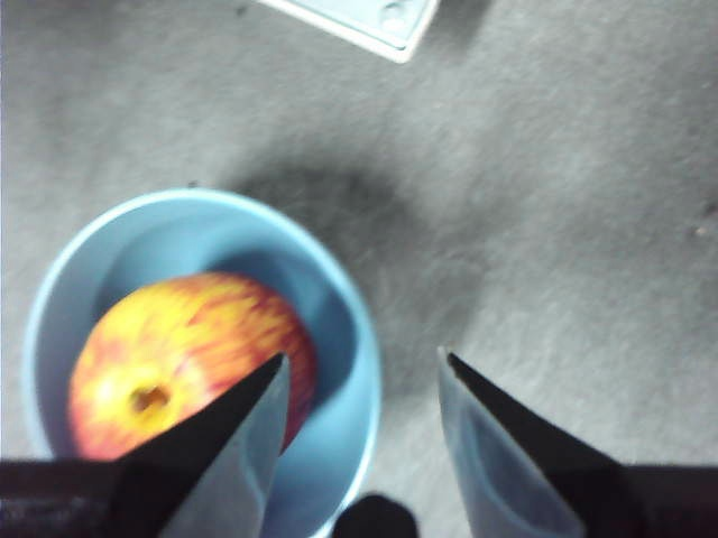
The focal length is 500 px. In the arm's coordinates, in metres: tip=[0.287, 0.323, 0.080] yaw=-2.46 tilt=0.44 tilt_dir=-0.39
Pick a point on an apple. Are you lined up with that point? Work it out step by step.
Apple: pixel (183, 336)
Going straight down, the gripper lands at: (378, 355)
Error right in the image ~ -0.054 m
Error up in the image ~ 0.005 m
Image right, in the arm's axes = (cos(yaw), sin(yaw)) = (cos(-2.46), sin(-2.46)) = (-0.777, -0.630)
Image up, in the arm's axes = (-sin(yaw), cos(yaw)) = (0.630, -0.777)
Move = error right * image right + error up * image up = -0.054 * (-0.777, -0.630) + 0.005 * (0.630, -0.777) = (0.045, 0.030) m
Target = tip + move = (0.287, 0.323) + (0.045, 0.030) = (0.332, 0.353) m
Length of the move = sqrt(0.045**2 + 0.030**2) = 0.054 m
Lined up (within 0.02 m)? 0.054 >= 0.02, so no
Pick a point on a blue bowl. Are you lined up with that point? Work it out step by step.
Blue bowl: pixel (168, 234)
Going straight down, the gripper lands at: (378, 355)
Error right in the image ~ -0.078 m
Error up in the image ~ 0.037 m
Image right, in the arm's axes = (cos(yaw), sin(yaw)) = (cos(-2.46), sin(-2.46)) = (-0.777, -0.630)
Image up, in the arm's axes = (-sin(yaw), cos(yaw)) = (0.630, -0.777)
Move = error right * image right + error up * image up = -0.078 * (-0.777, -0.630) + 0.037 * (0.630, -0.777) = (0.084, 0.020) m
Target = tip + move = (0.287, 0.323) + (0.084, 0.020) = (0.371, 0.343) m
Length of the move = sqrt(0.084**2 + 0.020**2) = 0.086 m
Lined up (within 0.02 m)? 0.086 >= 0.02, so no
